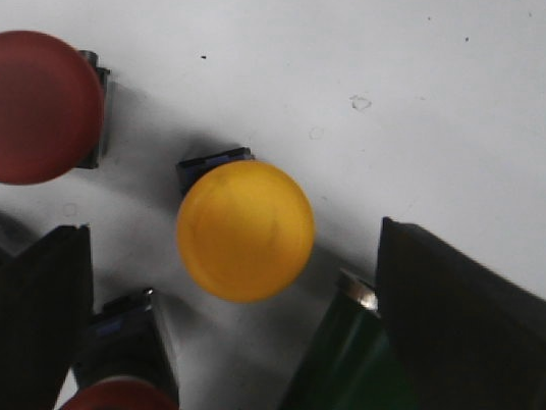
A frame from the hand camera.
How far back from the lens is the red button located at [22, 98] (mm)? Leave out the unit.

124

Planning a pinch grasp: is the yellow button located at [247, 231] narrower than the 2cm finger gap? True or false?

False.

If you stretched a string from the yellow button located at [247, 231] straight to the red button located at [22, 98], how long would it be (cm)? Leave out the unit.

6.7

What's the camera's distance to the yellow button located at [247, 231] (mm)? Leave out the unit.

136

